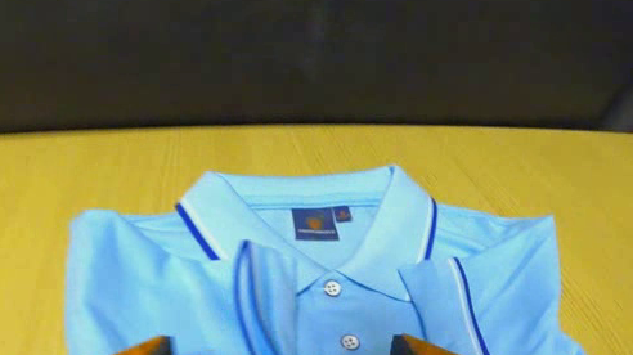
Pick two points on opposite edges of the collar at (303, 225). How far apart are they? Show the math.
Actual span ≈ 14.5 cm
Opposite edges: (183, 215), (432, 236)
Span in pixels = √((432 - 183)² + (236 - 215)²) = 250 px
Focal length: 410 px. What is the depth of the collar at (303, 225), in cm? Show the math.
Depth = focal length × actual span / span in pixels = 410 × 14.5 / 250 = 23.8 cm
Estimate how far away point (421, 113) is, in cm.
36.4
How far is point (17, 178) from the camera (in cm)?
25.8
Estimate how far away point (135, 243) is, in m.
0.201
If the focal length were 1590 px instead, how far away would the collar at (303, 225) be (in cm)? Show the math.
Depth = focal length × actual span / span in pixels = 1590 × 14.5 / 250 = 92.2 cm
